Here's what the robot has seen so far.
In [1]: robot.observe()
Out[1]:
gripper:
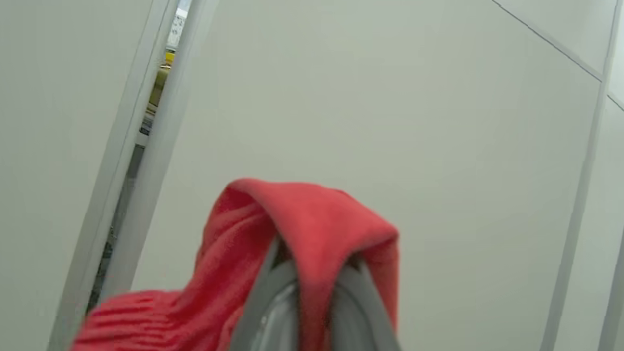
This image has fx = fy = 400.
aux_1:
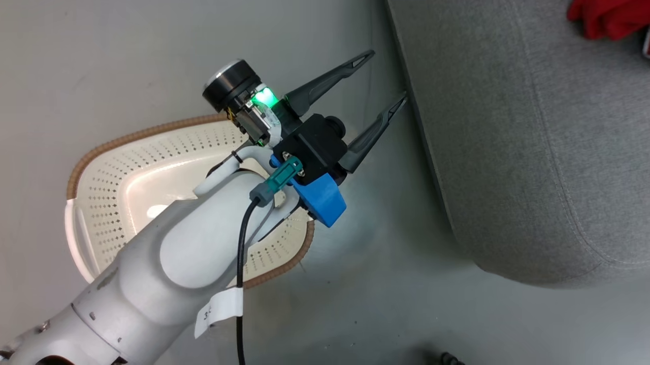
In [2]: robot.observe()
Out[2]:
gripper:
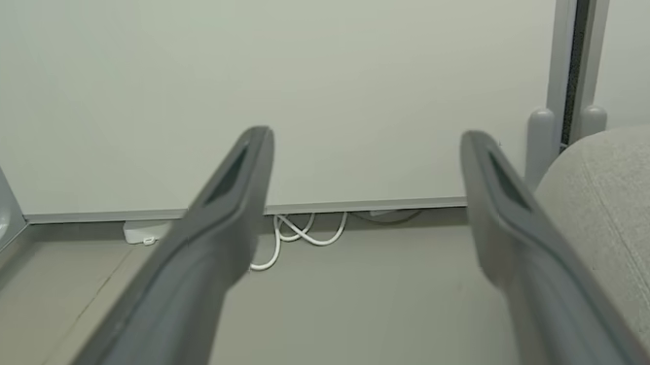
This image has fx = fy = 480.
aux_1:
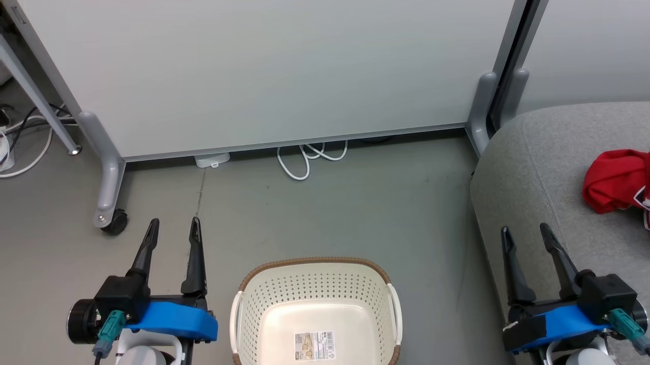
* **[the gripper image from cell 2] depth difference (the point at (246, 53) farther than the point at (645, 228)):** 39.0 cm
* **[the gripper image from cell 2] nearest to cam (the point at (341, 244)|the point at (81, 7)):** the point at (81, 7)
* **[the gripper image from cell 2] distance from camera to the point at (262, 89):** 75.2 cm
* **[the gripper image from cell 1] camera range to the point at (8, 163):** 45.8 cm
